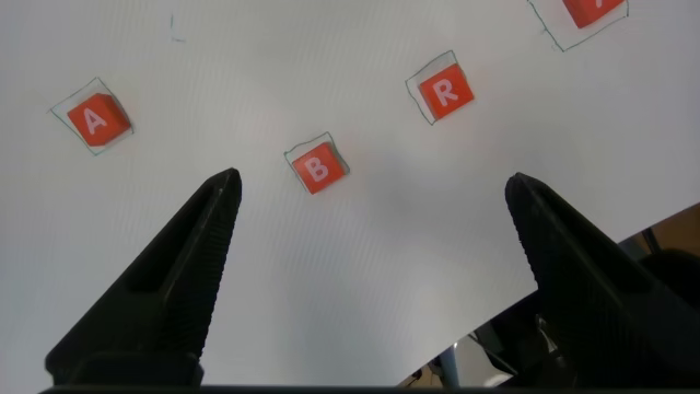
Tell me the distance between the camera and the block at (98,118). Close to 265 mm.
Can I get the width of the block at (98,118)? Maybe 34 mm.
